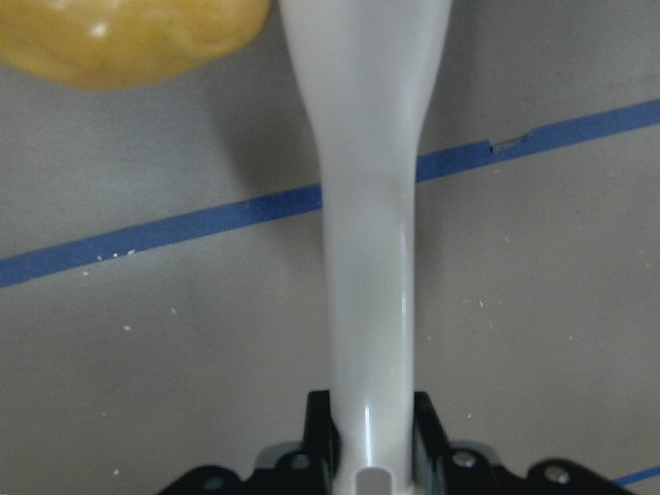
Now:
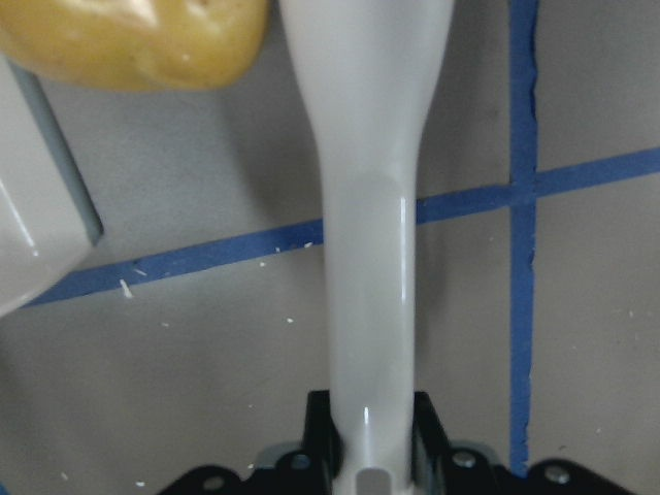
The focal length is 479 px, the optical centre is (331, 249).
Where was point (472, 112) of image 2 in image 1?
[280, 113]
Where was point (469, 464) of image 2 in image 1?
on the gripper
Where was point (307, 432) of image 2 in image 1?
on the gripper
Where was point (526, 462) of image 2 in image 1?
hidden
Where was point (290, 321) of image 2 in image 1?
[129, 328]
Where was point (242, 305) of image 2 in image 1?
[75, 315]
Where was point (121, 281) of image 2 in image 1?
out of view
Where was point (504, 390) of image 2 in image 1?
hidden
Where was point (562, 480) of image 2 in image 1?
on the gripper
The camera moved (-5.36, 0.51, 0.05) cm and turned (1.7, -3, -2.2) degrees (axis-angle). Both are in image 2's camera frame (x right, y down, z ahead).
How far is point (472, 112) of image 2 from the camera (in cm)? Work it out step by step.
In image 1: (280, 113)
Lens distortion: small
Without the rotation = (280, 113) rotated by (-1.7, 3, 2.2) degrees = (310, 127)
Shift in x = 310 − 472 = -162 px
Pixels from centre = 310 − 331 = -21 px
Depth = (focal length × move right − pixels from centre × move ahead) ÷ shift = (479 × (-5.36) − (-21) × 0.05) ÷ (-162) = (-2567.44 − (-1.05)) ÷ (-162) = -2566.39 ÷ (-162) = 15.8 cm
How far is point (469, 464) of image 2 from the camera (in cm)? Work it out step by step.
In image 1: it moves with the camera, so can't triangulate
Depth by eye ≈ 11.1 cm
